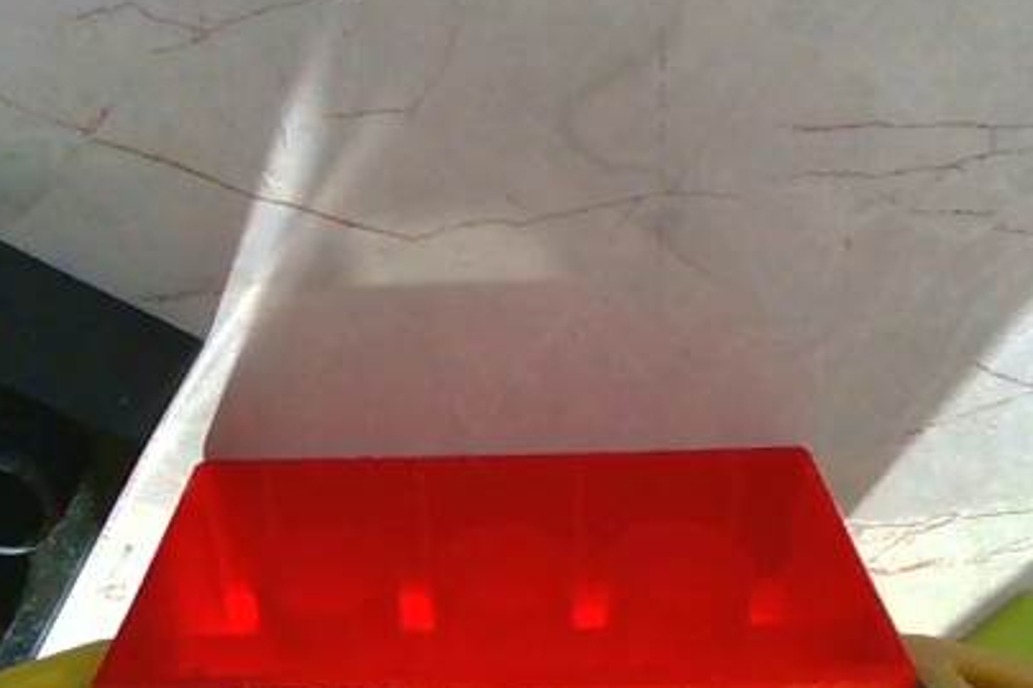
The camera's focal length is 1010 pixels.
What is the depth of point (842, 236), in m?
0.09
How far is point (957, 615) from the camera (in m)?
0.11
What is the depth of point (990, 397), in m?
0.10
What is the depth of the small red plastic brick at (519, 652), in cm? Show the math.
Physical size ≈ 6.3 cm
Edge pixels: (105, 662), (897, 643)
Size in the image = √((897 - 105)² + (662 - 643)²) = 792 px
Depth = focal length · physical size / size in the image = 1010 · 6.3 / 792 = 8.0 cm
